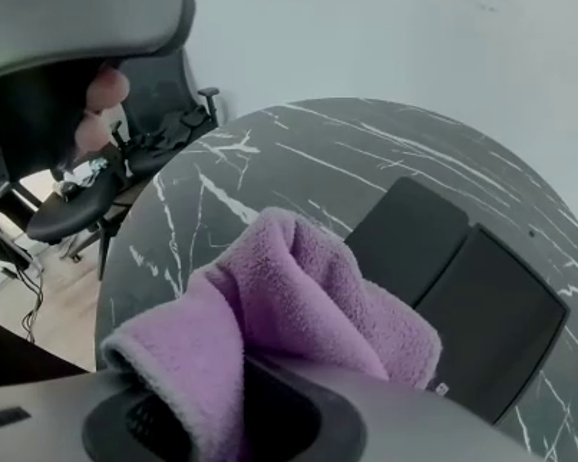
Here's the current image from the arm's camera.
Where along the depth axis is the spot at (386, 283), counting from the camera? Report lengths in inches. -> 4.1 in
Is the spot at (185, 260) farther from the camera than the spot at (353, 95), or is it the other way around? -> the spot at (353, 95)
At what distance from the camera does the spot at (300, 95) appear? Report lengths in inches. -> 30.7 in
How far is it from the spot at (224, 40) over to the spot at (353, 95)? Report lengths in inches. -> 27.6 in
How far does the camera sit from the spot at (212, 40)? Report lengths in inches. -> 34.1 in
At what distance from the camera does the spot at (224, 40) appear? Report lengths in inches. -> 32.5 in
